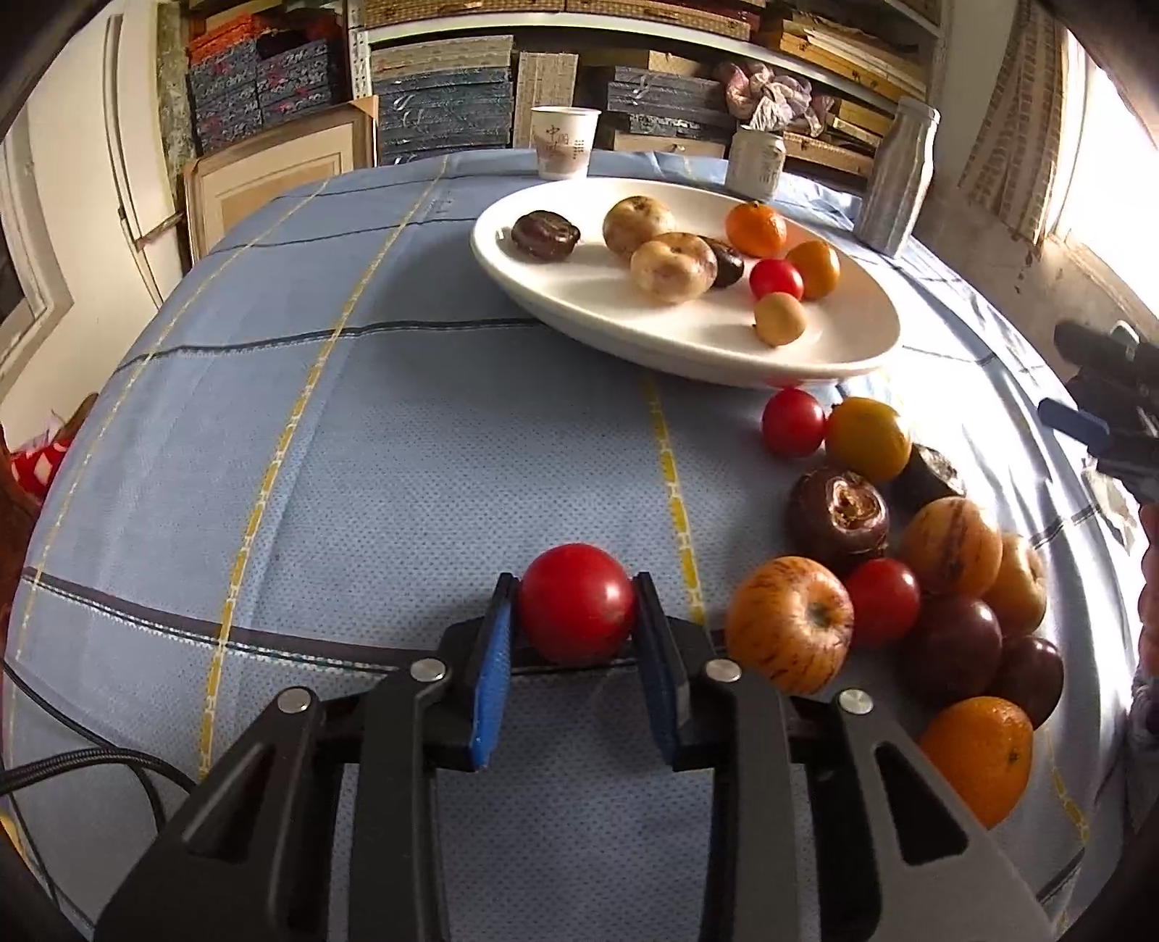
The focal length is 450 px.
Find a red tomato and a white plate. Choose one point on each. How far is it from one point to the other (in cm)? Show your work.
Red tomato: at (577, 600), depth ~ 10.1 cm
White plate: at (834, 348), depth ~ 20.8 cm
Offset across the image ~ 17.5 cm
Depth offset = 20.8 - 10.1 = 10.7 cm
Straight-line distance = sqrt(offset across the image**2 + depth offset**2) = sqrt(17.5**2 + 10.7**2) = 20.5 cm
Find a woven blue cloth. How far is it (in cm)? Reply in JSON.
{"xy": [311, 469], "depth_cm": 15.4}
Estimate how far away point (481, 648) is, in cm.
8.3
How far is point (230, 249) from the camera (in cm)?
28.6
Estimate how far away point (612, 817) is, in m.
0.09
